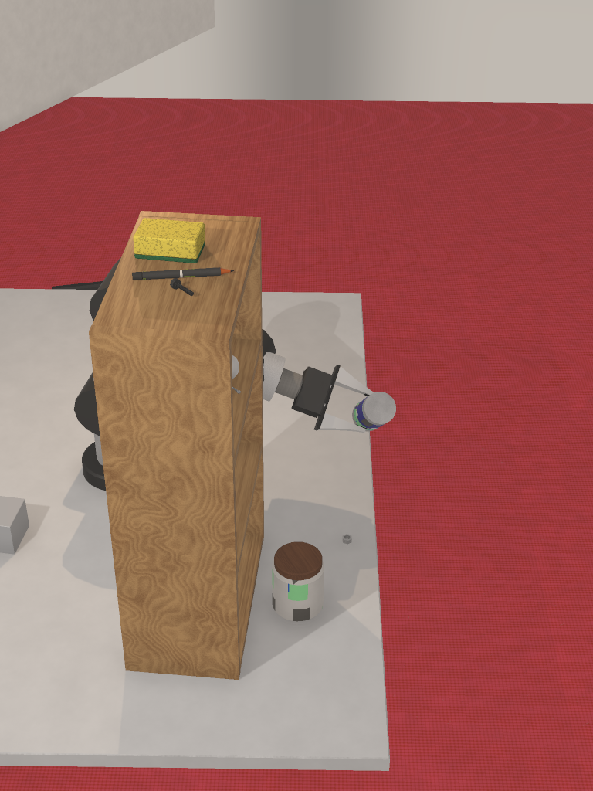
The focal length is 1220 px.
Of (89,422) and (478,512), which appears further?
(478,512)

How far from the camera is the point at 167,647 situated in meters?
1.875

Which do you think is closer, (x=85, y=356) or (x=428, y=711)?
(x=85, y=356)

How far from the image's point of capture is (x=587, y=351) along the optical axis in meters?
4.335

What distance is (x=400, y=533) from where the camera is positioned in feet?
11.666

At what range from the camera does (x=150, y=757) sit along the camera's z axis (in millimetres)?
1789

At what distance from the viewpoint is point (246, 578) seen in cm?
206.2

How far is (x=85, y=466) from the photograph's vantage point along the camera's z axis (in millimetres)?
2270

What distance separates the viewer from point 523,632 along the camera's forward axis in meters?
3.246

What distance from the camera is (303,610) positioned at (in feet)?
6.506

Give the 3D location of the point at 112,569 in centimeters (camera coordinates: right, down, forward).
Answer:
(-31.6, 29.9, 209.8)

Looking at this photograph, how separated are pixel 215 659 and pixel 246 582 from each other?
0.202 meters

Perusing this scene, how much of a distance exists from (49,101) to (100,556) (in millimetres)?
4364

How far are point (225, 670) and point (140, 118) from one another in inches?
176.18

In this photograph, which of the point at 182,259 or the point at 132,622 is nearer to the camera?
the point at 182,259

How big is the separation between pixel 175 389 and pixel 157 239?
22.6 cm

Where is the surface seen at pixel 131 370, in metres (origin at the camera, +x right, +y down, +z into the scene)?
(-0.212, -0.032, 1.574)
